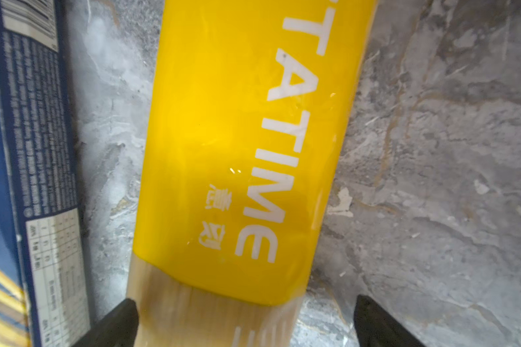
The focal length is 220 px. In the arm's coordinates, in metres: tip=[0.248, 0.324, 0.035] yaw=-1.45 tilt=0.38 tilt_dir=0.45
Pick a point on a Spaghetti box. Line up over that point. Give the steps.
Spaghetti box: at (15, 306)
Going straight down, the gripper lands at: (240, 310)
Gap right in the image: about -0.091 m
Gap up in the image: about 0.004 m
Image right, in the arm's axes = (cos(yaw), sin(yaw)) = (cos(-1.45), sin(-1.45)) = (0.121, -0.993)
Image up, in the arm's axes = (-sin(yaw), cos(yaw)) = (0.993, 0.121)
Move = gap right * image right + gap up * image up = -0.091 * (0.121, -0.993) + 0.004 * (0.993, 0.121) = (-0.007, 0.091) m
Target = tip + move = (0.248, 0.324) + (-0.007, 0.091) = (0.241, 0.415) m
Distance to move = sqrt((-0.007)^2 + 0.091^2) = 0.091 m
Lined up to begin with (within 0.02 m)? 0.091 >= 0.02, so no
